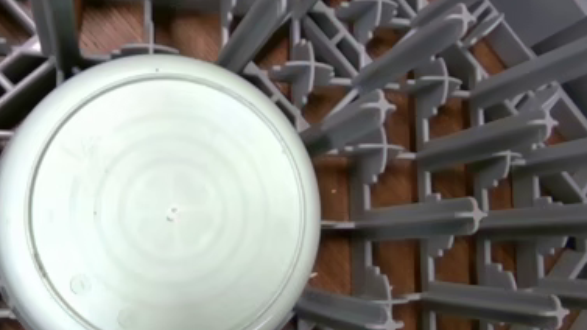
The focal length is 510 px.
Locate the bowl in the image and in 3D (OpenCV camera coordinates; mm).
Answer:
[154,217], at (-40, 15, 142)

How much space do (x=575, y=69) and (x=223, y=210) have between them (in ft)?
0.577

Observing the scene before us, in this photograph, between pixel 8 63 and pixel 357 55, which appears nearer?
pixel 8 63

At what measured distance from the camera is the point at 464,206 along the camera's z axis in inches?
7.46

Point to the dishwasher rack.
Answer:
(489,204)

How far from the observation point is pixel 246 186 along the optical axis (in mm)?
153

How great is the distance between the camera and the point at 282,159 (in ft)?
0.518

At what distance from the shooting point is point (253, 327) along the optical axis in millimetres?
148

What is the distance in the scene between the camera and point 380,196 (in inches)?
10.90

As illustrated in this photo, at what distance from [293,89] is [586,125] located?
0.182 m

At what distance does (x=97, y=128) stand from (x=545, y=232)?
0.203 meters

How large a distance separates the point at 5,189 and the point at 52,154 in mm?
16

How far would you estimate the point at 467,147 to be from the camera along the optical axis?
0.806 ft

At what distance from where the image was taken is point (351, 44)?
265 mm

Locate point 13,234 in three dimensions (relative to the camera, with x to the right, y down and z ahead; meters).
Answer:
(-0.077, 0.019, 0.131)

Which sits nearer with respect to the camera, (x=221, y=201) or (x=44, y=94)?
(x=221, y=201)

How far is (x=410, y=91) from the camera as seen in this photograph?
0.902 feet

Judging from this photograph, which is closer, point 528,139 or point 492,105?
point 528,139

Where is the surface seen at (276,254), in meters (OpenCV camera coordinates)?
(-0.006, 0.027, 0.153)
